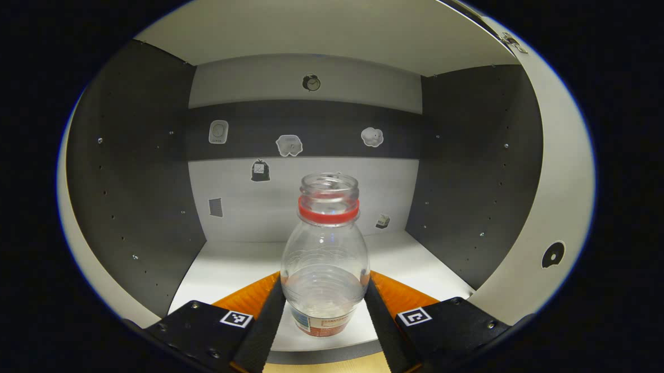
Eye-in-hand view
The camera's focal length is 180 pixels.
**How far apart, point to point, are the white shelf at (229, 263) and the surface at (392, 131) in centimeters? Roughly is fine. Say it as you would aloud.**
forty-three centimetres

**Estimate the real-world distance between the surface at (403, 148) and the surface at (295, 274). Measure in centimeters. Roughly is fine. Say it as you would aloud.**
thirty-five centimetres

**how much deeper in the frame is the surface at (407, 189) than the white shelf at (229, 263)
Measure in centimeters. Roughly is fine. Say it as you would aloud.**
thirteen centimetres

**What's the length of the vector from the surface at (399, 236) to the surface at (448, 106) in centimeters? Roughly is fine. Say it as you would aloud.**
thirty-five centimetres

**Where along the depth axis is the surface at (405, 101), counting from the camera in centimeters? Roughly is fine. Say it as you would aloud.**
thirty-two centimetres

